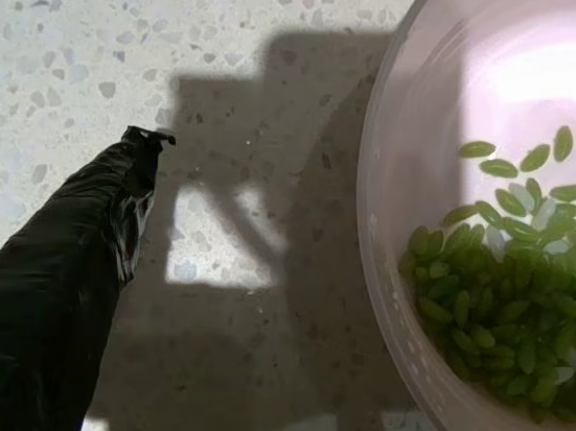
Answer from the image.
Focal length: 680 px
Distance (the surface at <441, 130>, the surface at <460, 97>) - 9 millimetres.
the surface at <441, 130> distance from lens - 149 millimetres.
depth of the surface at <166, 262> - 157 millimetres.
the surface at <140, 0>–the surface at <552, 89> distance - 97 millimetres.
point-to-point distance the surface at <166, 262>–the surface at <94, 5> - 62 millimetres.
the surface at <460, 97> camera range - 150 millimetres.
